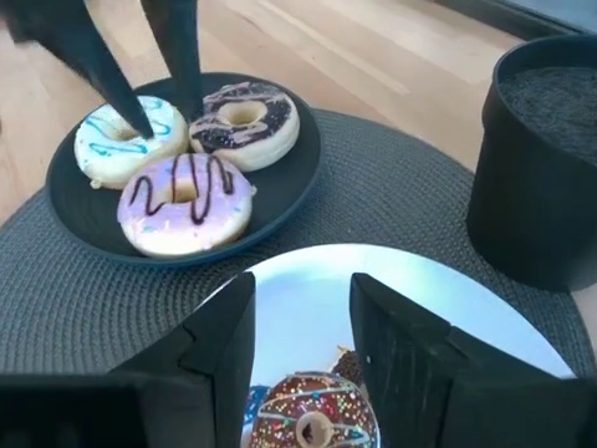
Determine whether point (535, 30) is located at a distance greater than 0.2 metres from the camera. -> yes
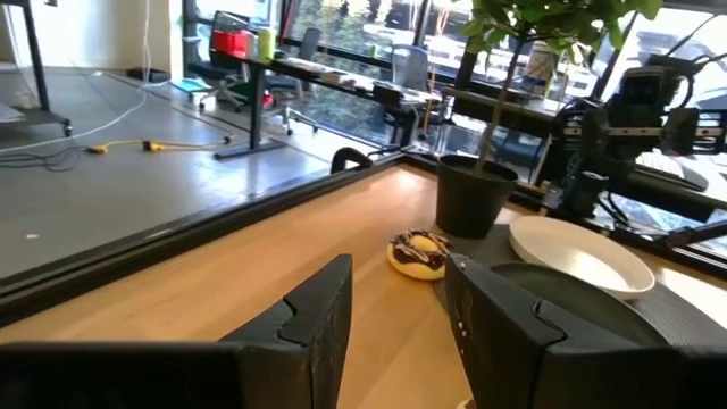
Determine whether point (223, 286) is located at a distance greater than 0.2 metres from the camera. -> yes
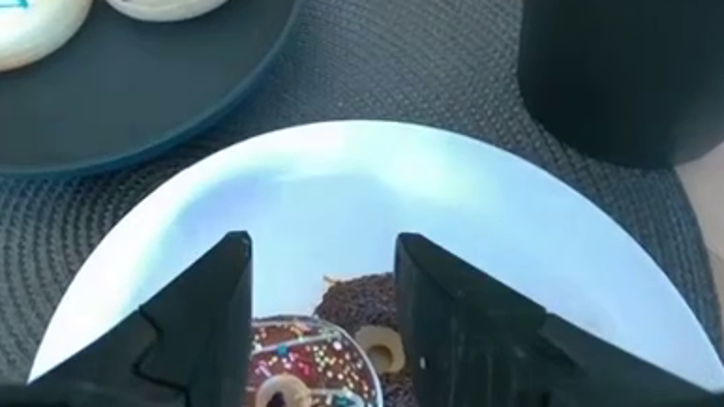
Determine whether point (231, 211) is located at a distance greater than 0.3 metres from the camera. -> no
